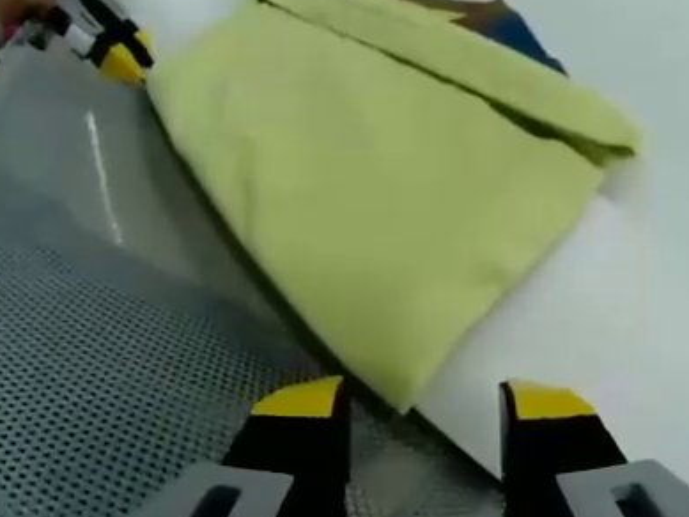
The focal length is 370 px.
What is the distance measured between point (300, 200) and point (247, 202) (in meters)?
0.03

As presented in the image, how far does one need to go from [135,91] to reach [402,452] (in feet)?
1.28

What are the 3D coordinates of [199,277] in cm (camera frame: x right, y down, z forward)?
(-8.2, 1.2, 20.1)

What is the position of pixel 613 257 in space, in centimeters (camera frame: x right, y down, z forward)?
(11.0, 0.2, 12.6)

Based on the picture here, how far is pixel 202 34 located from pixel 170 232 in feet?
0.70

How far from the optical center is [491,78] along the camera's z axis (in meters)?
0.17

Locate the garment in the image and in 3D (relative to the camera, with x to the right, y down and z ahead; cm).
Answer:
[378, 174], at (1.5, -3.9, 17.1)

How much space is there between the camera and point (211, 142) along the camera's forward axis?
0.22m

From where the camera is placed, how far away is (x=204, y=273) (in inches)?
7.90

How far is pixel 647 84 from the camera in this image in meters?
0.14

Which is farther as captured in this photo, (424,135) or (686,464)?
(424,135)

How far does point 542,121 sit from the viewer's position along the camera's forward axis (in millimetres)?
150

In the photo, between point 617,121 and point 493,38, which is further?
point 493,38

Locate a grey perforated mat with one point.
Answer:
[59, 307]

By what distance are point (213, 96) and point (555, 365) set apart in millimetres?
263

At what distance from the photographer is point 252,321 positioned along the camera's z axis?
181 millimetres

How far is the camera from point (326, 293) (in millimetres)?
158

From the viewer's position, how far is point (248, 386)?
0.548 ft

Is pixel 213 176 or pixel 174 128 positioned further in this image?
pixel 174 128
